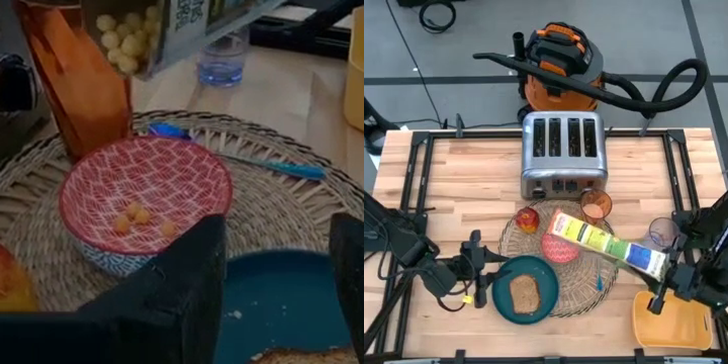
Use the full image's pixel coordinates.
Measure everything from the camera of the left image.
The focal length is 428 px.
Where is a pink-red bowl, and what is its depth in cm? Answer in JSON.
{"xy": [146, 191], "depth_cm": 31.5}
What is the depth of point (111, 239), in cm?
26.9
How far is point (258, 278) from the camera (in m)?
0.30
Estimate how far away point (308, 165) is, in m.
0.43
